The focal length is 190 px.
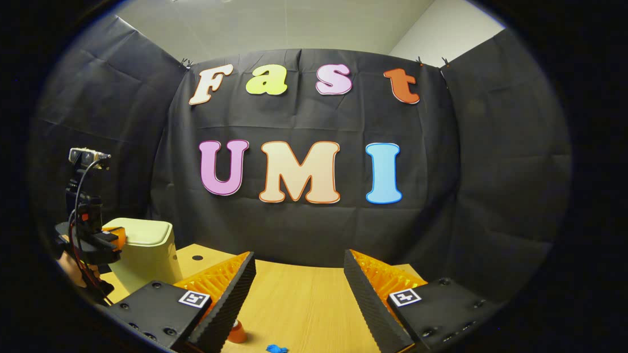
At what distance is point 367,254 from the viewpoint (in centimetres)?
73.3

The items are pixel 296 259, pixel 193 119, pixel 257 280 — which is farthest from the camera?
pixel 193 119

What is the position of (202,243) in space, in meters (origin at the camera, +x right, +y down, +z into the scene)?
(-0.575, 0.395, 0.787)

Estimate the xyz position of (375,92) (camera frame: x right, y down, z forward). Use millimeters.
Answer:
(312, -475, 812)

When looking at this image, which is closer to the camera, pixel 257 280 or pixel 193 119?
pixel 257 280

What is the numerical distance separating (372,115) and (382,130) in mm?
92

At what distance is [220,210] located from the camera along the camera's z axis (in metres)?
0.787

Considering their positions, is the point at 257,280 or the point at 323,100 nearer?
the point at 257,280

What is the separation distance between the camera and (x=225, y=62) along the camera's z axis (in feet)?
3.041

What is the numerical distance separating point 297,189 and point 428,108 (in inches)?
31.99

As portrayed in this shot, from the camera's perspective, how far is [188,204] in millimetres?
804

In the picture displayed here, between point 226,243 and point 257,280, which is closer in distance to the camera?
point 257,280

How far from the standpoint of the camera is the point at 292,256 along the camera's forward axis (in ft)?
2.482

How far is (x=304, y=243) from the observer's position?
75.4 centimetres

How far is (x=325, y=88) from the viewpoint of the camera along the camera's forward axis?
839mm

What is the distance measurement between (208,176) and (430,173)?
1039mm

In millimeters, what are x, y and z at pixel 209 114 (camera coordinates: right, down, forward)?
(-556, -397, 856)

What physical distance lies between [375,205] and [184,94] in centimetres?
133.7

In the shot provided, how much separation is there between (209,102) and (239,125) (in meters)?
0.308

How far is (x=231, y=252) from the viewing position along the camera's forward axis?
77.6 cm

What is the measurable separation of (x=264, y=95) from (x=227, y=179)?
1.669 feet

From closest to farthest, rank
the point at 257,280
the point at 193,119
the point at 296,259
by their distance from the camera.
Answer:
the point at 257,280
the point at 296,259
the point at 193,119

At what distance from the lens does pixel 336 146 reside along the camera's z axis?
30.66 inches
